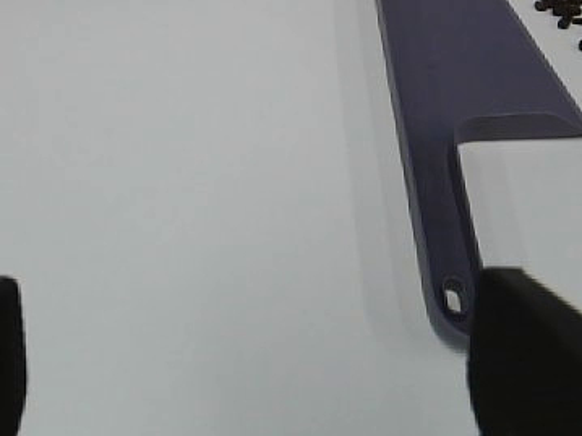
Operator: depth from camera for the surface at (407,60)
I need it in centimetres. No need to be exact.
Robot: 53cm
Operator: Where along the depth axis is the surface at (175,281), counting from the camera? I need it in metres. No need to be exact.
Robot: 0.42m
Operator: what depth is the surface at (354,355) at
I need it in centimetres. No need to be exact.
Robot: 40cm
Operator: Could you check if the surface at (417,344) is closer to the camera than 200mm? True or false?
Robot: false
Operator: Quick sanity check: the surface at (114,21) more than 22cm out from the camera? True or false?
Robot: true
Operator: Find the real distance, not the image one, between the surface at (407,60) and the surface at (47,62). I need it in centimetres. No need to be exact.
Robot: 24cm
